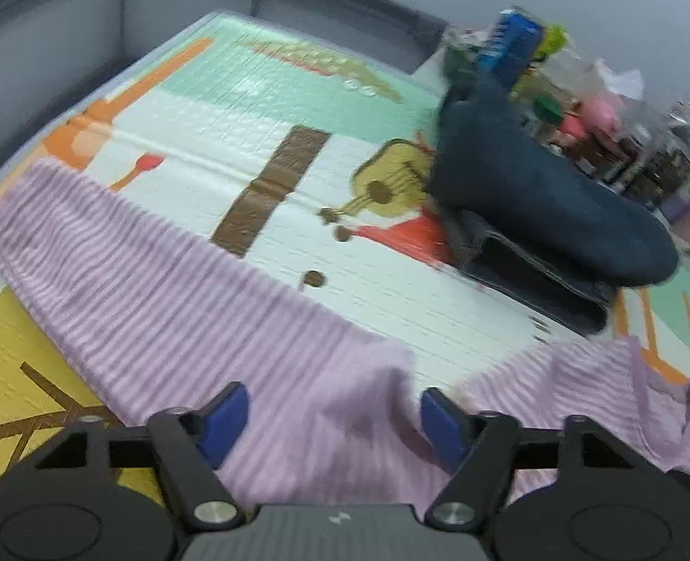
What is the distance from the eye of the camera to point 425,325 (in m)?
0.273

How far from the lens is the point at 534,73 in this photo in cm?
49.3

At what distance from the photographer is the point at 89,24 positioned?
1.093m

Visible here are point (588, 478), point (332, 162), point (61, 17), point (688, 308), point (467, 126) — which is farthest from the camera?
point (61, 17)

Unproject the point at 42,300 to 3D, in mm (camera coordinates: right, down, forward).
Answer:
(-182, 10, 197)

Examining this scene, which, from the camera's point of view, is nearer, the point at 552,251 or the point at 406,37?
the point at 552,251

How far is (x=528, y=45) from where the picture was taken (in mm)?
413

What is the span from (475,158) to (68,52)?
61.31 inches

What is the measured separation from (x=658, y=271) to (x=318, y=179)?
330mm

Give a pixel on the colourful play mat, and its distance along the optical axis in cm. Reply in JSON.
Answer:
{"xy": [282, 89], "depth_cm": 39.8}

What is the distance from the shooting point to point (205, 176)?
289 millimetres

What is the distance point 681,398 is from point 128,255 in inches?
21.20

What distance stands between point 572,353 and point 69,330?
348 mm

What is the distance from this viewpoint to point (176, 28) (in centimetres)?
125.4

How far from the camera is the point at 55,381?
0.180 m

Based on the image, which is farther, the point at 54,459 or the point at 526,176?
the point at 526,176

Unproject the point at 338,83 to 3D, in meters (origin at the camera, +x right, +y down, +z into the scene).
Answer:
(-0.006, -0.226, 0.433)

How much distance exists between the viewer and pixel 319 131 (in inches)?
14.65
